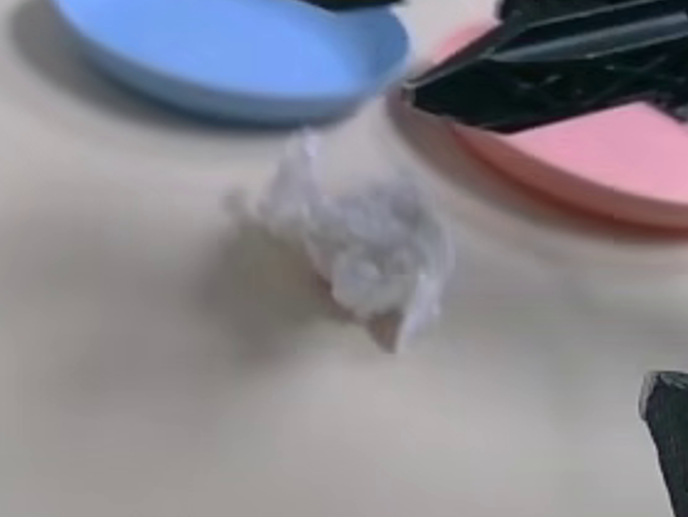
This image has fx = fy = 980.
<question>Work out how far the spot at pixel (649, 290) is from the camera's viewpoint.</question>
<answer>424 millimeters</answer>
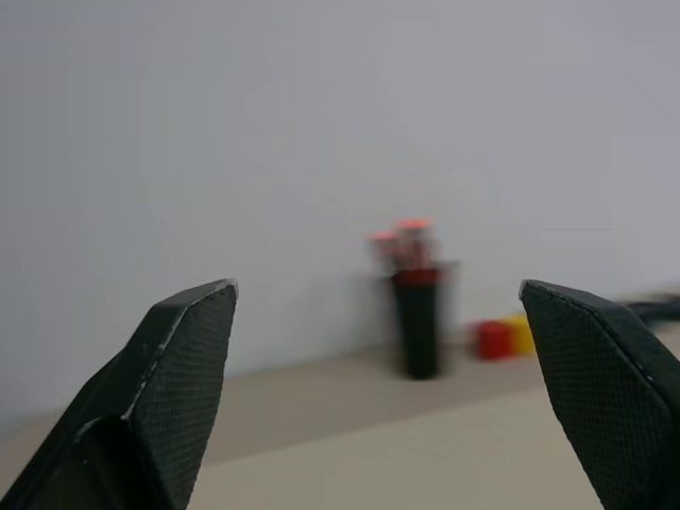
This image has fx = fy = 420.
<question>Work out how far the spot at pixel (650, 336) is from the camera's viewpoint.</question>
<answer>67 millimeters</answer>
